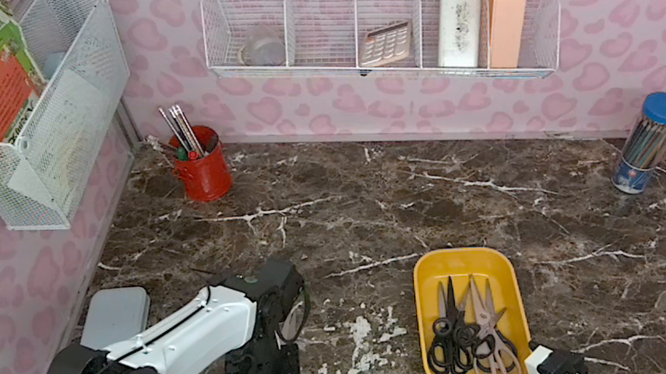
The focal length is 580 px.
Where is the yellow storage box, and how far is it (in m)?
(473, 325), 0.936 m
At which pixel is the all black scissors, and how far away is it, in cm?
(454, 337), 91.6 cm
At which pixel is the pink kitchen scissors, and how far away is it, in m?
(494, 349), 0.907 m
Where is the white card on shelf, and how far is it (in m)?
(459, 1), 0.932 m
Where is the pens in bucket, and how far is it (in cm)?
(189, 146), 110.2 cm
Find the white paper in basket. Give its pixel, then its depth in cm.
(65, 120), 87.1 cm
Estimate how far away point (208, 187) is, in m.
1.177
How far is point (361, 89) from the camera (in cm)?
118.4
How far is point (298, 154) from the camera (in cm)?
122.1
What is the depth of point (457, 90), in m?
1.193
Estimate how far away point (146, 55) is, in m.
1.119
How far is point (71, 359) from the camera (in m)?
0.468
